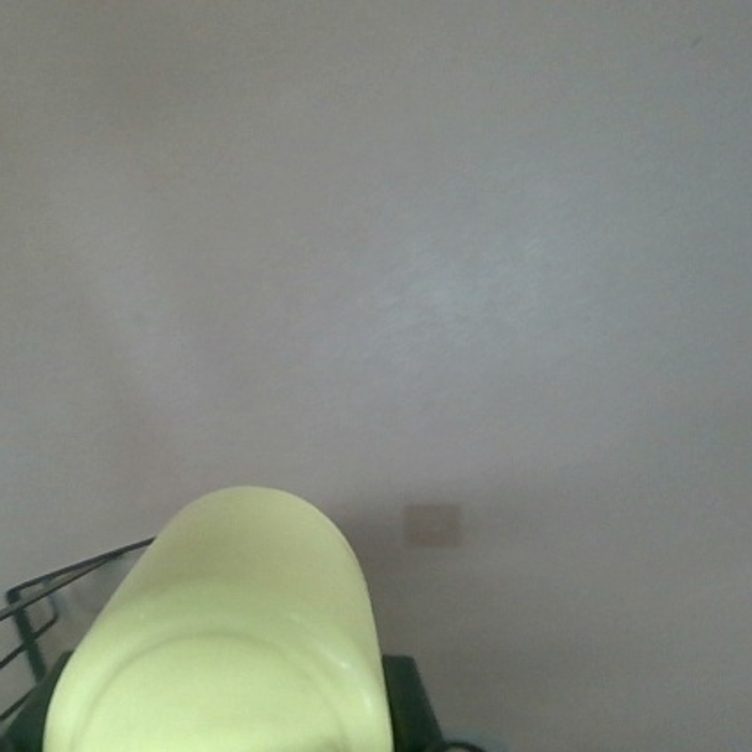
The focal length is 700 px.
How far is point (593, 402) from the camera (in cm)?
36.3
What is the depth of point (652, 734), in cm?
36.3
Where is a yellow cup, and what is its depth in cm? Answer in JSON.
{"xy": [218, 731], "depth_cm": 10.8}
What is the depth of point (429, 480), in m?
0.378
